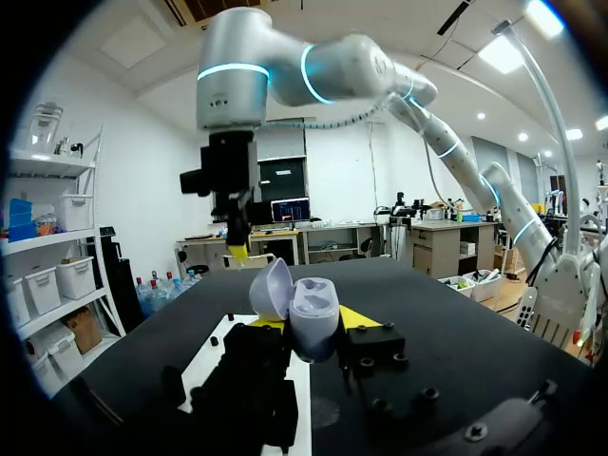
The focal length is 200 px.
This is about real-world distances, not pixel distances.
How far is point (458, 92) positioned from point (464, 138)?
1.447 meters

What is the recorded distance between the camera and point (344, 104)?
237.8cm

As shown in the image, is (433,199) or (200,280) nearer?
(200,280)

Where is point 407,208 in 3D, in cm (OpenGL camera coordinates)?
(98.9, 24.8, -193.9)

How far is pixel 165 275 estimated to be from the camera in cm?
189.6

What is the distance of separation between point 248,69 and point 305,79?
0.074 m

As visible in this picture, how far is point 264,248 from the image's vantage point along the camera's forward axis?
244.7 centimetres

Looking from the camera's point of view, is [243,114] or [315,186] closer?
[243,114]

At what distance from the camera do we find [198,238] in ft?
7.246

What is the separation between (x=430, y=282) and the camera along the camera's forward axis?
16.40 inches

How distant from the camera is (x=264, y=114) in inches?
8.61

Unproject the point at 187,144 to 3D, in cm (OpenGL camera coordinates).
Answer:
(-196.7, 136.7, -246.9)

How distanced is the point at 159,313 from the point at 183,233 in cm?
254.2

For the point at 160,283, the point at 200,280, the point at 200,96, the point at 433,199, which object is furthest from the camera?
the point at 433,199

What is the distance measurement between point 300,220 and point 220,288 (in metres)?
2.188

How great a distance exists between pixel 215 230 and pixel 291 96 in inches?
122.59

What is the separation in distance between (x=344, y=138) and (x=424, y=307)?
2998 millimetres

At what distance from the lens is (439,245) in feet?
5.195

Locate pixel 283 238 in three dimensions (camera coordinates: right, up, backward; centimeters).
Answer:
(-32.8, -7.6, -220.7)

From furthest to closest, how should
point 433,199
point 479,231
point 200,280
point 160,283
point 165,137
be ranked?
point 433,199 > point 165,137 > point 479,231 > point 160,283 > point 200,280

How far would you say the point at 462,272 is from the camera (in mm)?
1722

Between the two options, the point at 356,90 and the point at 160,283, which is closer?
the point at 356,90

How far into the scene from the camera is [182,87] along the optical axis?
143.8cm
